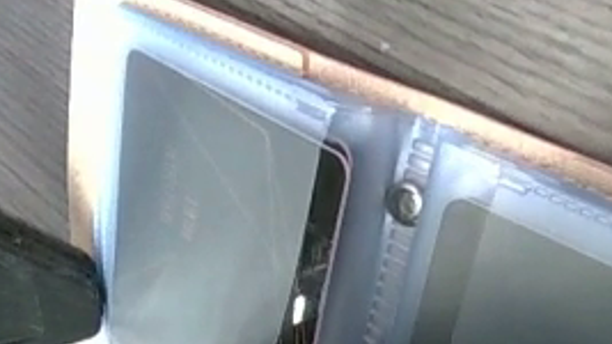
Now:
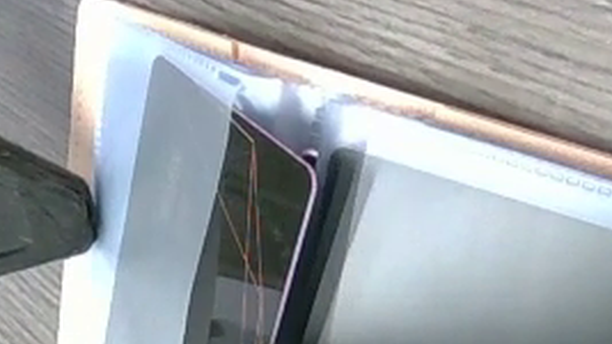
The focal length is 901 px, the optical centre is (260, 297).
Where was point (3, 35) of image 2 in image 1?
out of view
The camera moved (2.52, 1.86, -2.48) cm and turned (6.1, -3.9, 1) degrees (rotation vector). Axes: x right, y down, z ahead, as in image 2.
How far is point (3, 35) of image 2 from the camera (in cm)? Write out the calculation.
Same point in image 1: out of view, so can't triangulate
Estimated depth ≈ 22.7 cm
